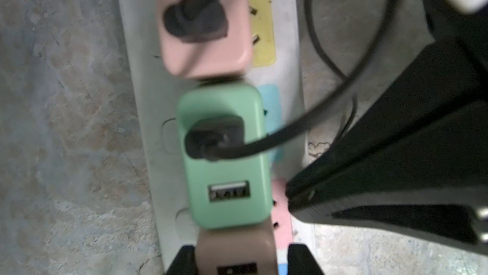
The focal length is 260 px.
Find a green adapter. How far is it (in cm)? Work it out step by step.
Position in the image: (218, 111)
Opposite edges: (216, 84), (232, 226)
Apparent span = sqrt((232 - 216)^2 + (226 - 84)^2) = 143 px
True span: about 4.0 cm
Distance from the camera = focal length * true span / apparent span = 260 * 4.0 / 143 = 7.3 cm
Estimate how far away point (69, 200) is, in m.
0.16
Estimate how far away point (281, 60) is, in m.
0.13
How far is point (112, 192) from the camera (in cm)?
15.6
